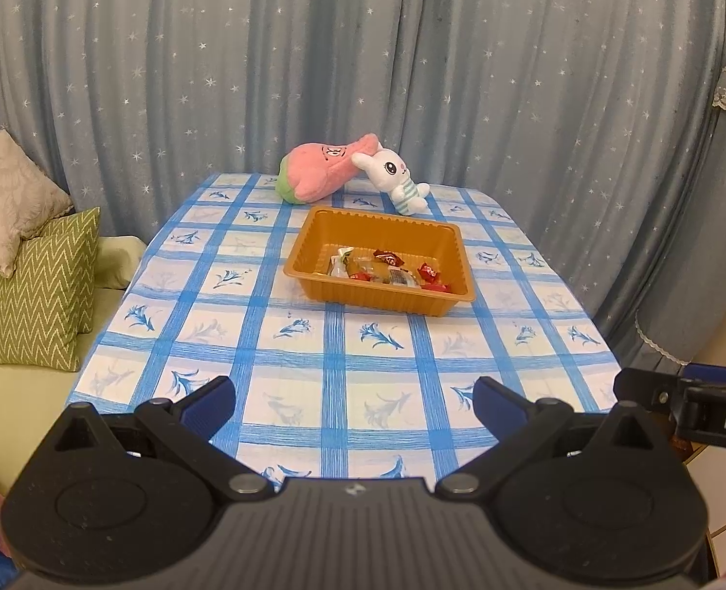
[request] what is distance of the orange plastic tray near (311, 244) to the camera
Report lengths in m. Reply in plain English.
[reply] Along the camera's viewing axis, the orange plastic tray near (311, 244) is 0.597 meters out.
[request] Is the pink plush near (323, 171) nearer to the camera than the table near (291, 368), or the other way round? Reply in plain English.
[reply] In the comparison between the table near (291, 368) and the pink plush near (323, 171), the closer to the camera is the table.
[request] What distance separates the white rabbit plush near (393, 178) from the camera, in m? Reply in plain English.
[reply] In this image, the depth of the white rabbit plush near (393, 178) is roughly 0.749 meters.
